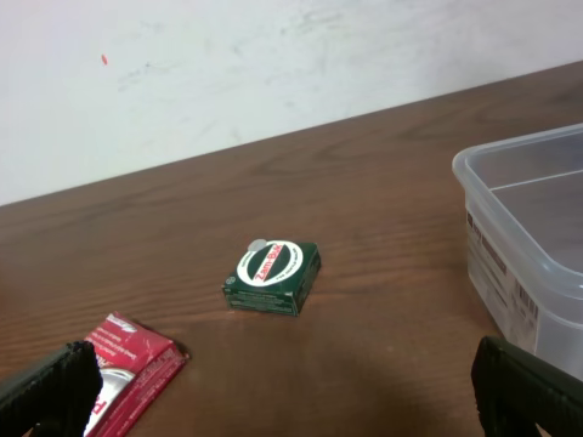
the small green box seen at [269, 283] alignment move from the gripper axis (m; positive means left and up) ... [0.005, -0.110]
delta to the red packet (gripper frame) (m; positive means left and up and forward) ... [0.090, -0.132, 0.128]
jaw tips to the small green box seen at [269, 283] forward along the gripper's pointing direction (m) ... 0.186
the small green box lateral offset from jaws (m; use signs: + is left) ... 0.005
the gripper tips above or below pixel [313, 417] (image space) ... above
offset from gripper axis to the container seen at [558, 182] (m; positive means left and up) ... [-0.196, -0.024]
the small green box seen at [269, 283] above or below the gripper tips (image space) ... above
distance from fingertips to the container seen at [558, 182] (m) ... 0.270
